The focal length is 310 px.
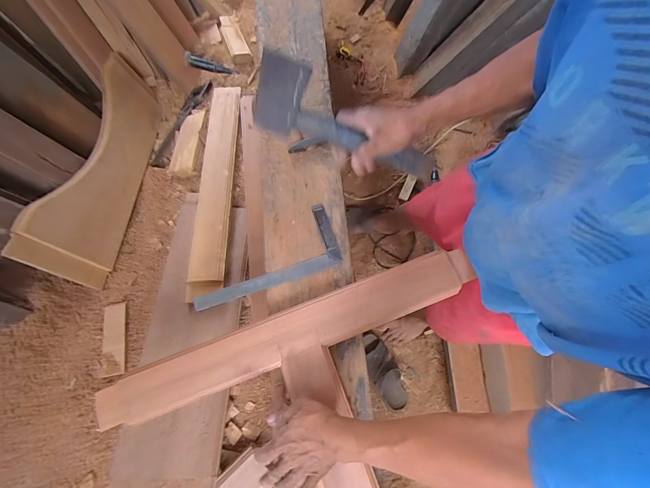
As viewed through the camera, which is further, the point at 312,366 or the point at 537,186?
the point at 312,366

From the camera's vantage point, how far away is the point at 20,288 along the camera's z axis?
65.2 cm

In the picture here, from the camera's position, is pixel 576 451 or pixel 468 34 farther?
pixel 468 34

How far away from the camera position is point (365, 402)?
55.8 cm

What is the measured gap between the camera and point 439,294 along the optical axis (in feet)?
1.889

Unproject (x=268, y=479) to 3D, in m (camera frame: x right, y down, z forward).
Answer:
(-0.088, 0.363, 0.482)

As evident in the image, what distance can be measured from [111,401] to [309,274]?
15.94 inches

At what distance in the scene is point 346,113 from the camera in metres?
0.522

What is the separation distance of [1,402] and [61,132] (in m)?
0.624

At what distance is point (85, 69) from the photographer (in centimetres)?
89.7

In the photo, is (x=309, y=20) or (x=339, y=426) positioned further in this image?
(x=309, y=20)

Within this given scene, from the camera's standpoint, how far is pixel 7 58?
67.8cm

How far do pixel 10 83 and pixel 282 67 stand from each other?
26.82 inches

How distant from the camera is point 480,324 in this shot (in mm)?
616

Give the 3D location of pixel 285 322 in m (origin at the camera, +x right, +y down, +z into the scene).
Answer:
(-0.071, 0.143, 0.568)

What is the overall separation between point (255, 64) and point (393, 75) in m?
0.782

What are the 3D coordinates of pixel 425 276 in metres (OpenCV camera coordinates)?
(0.188, 0.062, 0.583)

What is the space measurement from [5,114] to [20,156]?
0.097 metres

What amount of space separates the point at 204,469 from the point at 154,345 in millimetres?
281

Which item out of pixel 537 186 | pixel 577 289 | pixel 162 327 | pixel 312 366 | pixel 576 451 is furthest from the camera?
pixel 162 327

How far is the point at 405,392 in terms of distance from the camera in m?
1.181

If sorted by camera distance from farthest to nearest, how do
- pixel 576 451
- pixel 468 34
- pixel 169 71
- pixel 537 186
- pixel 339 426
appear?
pixel 468 34, pixel 169 71, pixel 339 426, pixel 537 186, pixel 576 451

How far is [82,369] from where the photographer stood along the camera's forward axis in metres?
0.657
